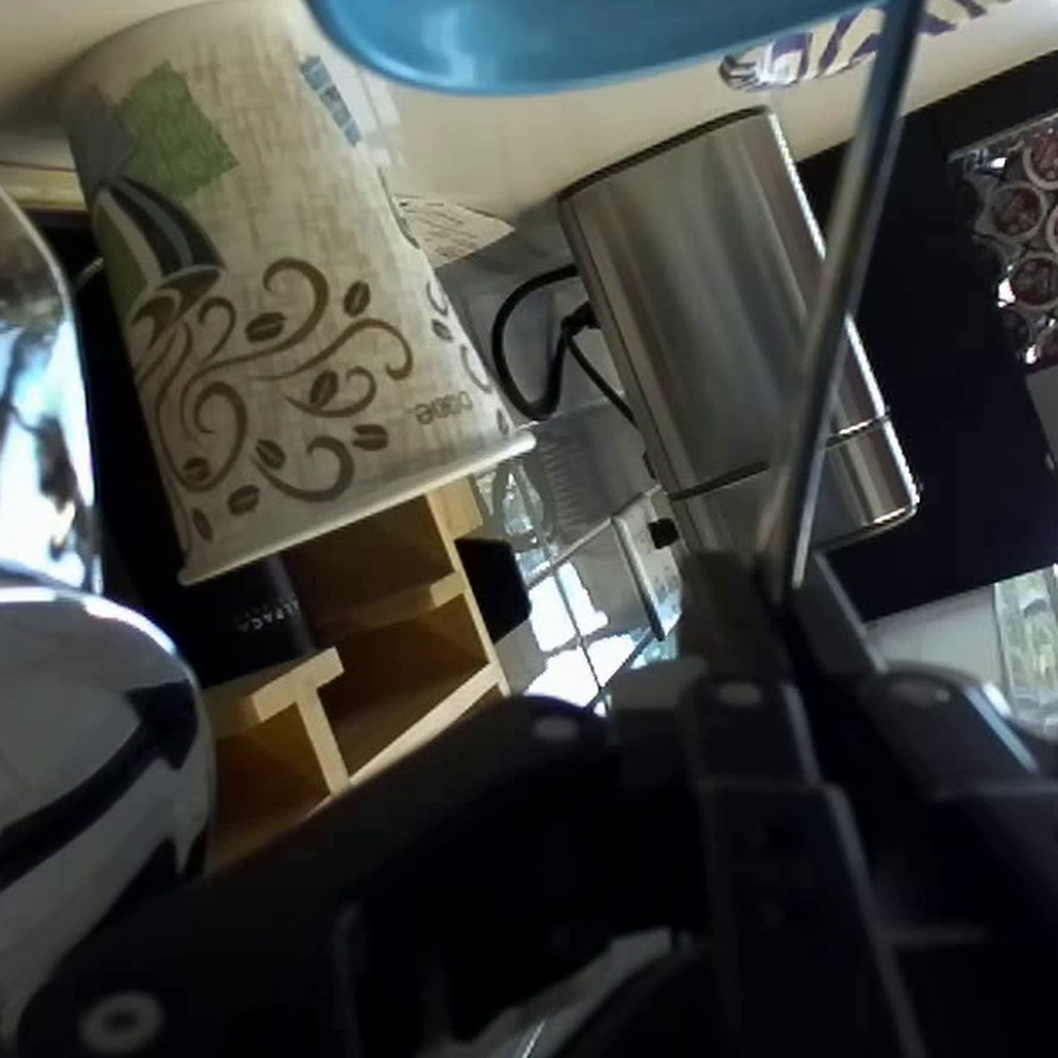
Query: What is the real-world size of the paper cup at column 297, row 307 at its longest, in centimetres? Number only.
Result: 11.3
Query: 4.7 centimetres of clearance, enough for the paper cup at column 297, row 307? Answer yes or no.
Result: No
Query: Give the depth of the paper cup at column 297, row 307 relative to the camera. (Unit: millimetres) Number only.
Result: 271
